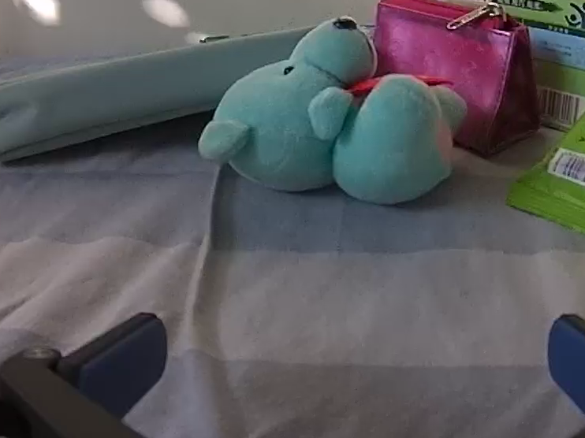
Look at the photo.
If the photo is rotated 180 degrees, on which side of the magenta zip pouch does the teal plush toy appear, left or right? right
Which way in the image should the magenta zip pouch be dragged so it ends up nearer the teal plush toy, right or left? left
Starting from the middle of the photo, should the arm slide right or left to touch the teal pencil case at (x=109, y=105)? left
